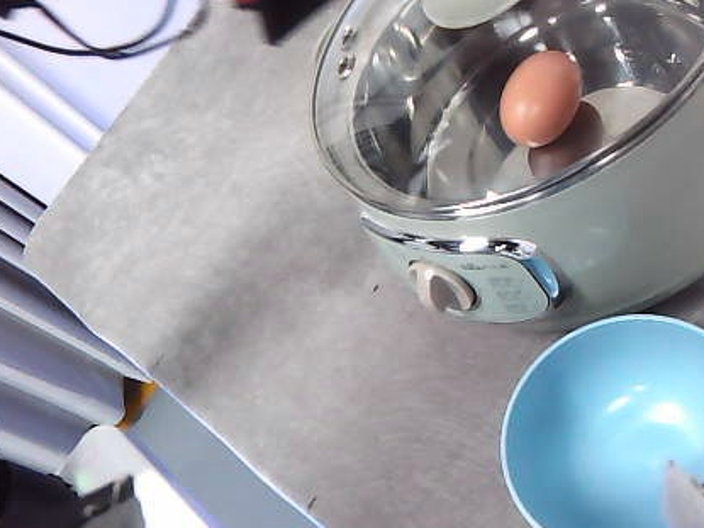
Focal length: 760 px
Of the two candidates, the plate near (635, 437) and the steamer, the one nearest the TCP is the steamer.
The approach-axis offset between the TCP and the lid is 346 millimetres.
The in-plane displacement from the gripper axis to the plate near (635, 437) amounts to 116 millimetres to the right and 113 millimetres down.
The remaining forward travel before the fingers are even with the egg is 333 millimetres.
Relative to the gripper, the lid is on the right.
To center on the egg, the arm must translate right.
